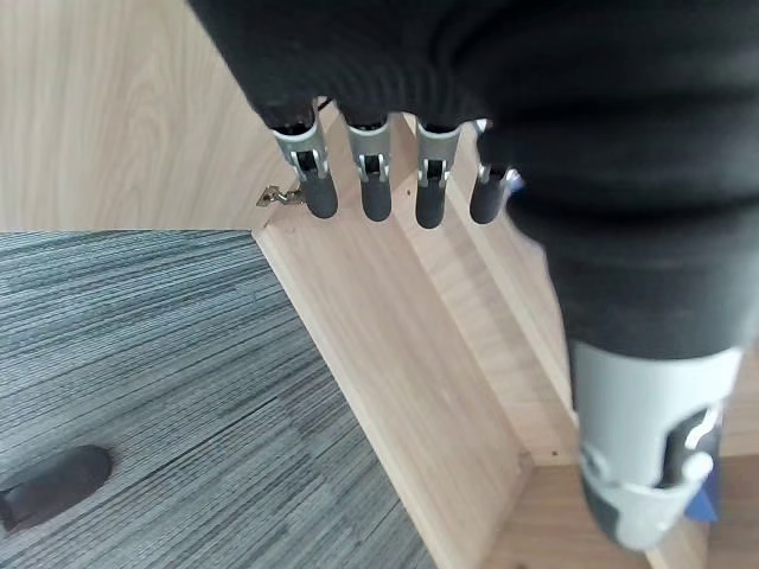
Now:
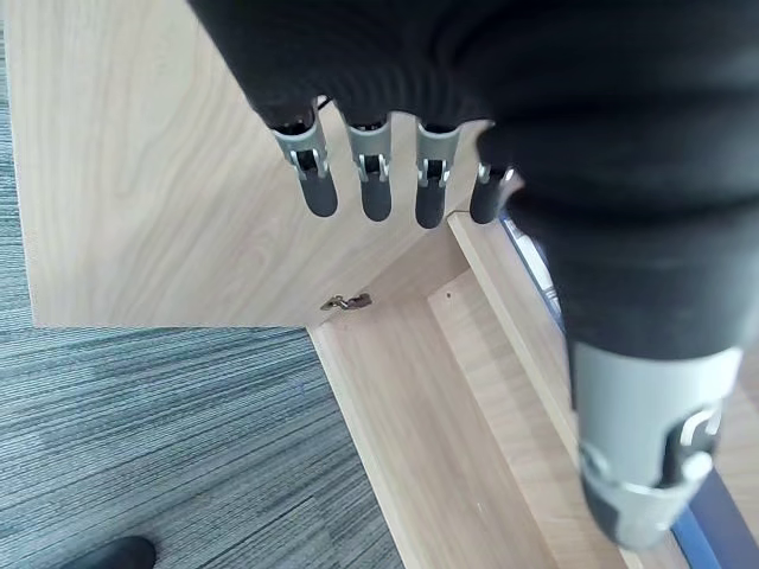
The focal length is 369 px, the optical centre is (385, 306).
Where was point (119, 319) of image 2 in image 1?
[18, 221]
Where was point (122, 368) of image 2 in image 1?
[40, 279]
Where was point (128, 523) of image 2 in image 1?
[75, 431]
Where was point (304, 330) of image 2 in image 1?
[249, 236]
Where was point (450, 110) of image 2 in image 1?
on the gripper
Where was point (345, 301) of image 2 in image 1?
[283, 194]
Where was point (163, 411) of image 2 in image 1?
[95, 323]
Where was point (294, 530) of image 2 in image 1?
[259, 429]
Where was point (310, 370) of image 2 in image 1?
[261, 278]
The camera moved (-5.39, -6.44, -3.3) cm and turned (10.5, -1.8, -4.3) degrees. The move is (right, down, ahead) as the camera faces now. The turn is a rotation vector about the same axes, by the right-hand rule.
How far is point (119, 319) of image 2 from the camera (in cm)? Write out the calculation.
Same point in image 1: (18, 221)
Lens distortion: small
Corrected for the turn = (18, 221) rotated by (-10.5, 1.8, 4.3) degrees = (55, 266)
Disparity in x = 55 - 119 = -64 px
Pixels from centre = 55 - 385 = -330 px
Depth = (focal length * move right - pixels from centre * move ahead) / disparity = (369 * (-5.39) - (-330) * (-3.3)) / (-64) = (-1988.91 - 1089) / (-64) = -3077.91 / (-64) = 48.1 cm
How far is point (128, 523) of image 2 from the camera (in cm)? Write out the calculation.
Same point in image 1: (75, 431)
Lens distortion: small
Corrected for the turn = (75, 431) rotated by (-10.5, 1.8, 4.3) degrees = (60, 482)
Disparity in x = 60 - 128 = -68 px
Pixels from centre = 60 - 385 = -325 px
Depth = (focal length * move right - pixels from centre * move ahead) / disparity = (369 * (-5.39) - (-325) * (-3.3)) / (-68) = (-1988.91 - 1072.5) / (-68) = -3061.41 / (-68) = 45.0 cm
